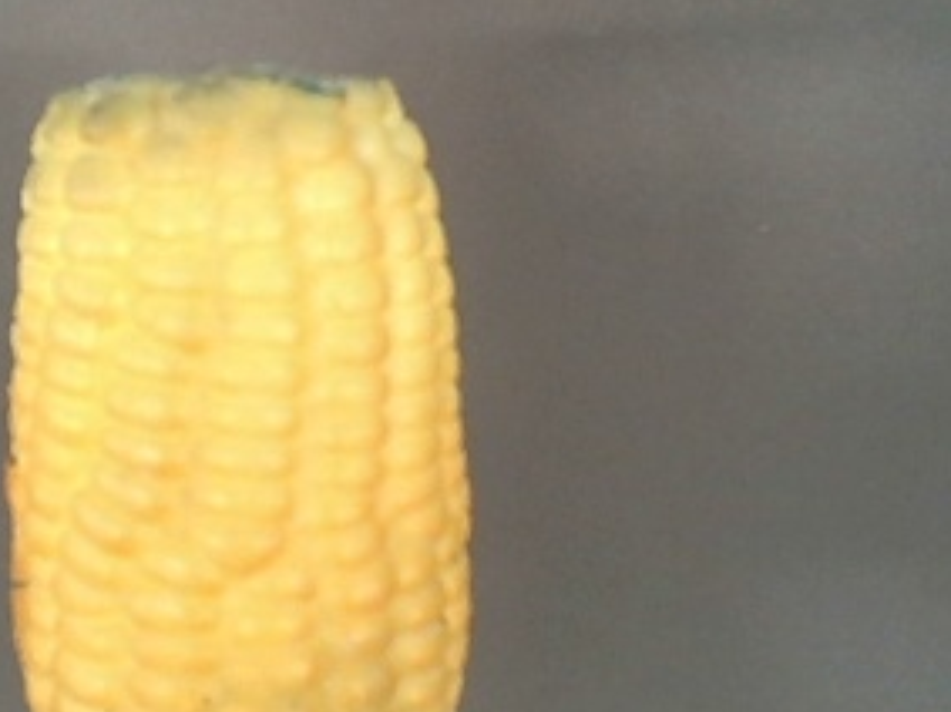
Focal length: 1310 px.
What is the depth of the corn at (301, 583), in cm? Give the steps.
Physical size ≈ 4.2 cm
Opposite edges: (14, 591), (464, 579)
Size in the image = √((464 − 14)² + (591 − 579)²) = 450 px
Depth = focal length × physical size / size in the image = 1310 × 4.2 / 450 = 12.2 cm
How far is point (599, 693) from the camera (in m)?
0.250
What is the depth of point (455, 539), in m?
0.123
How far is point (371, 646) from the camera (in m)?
0.117
